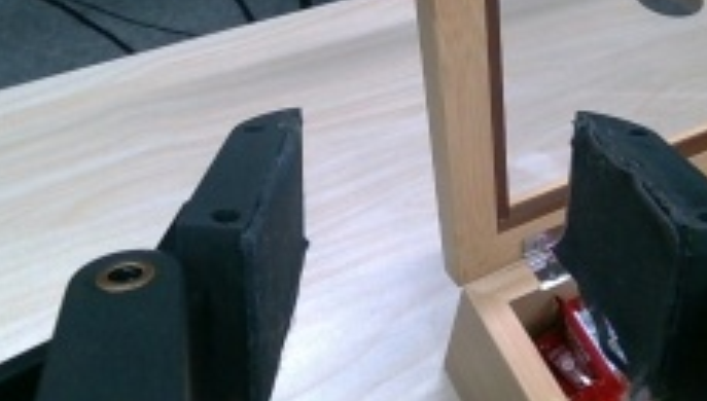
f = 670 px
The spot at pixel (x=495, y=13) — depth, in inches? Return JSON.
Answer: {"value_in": 7.9}
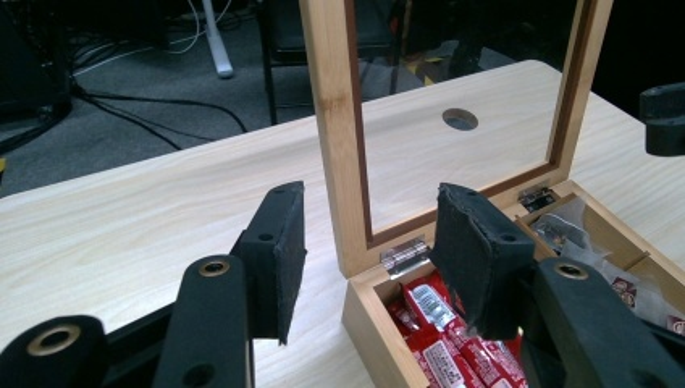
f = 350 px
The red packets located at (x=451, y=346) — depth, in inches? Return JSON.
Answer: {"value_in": 8.7}
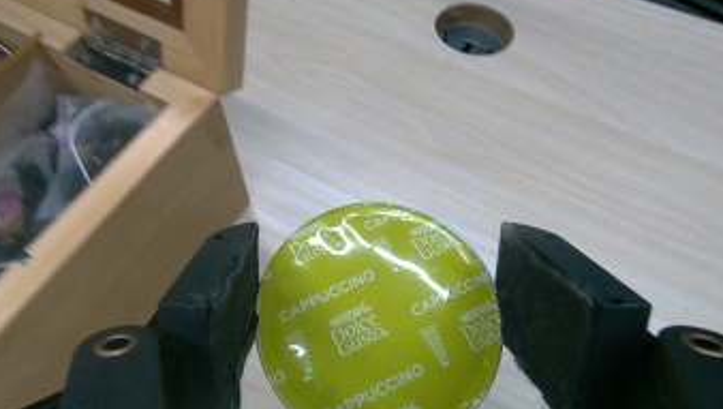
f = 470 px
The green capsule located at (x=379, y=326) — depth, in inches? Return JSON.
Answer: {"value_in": 3.3}
